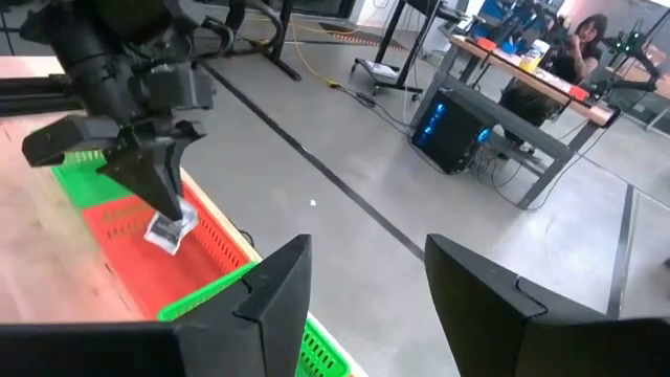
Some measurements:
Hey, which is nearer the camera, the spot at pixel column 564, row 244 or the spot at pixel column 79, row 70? the spot at pixel column 79, row 70
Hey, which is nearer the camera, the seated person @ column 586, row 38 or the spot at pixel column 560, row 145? the spot at pixel column 560, row 145
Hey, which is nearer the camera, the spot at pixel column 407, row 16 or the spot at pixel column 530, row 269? the spot at pixel column 530, row 269
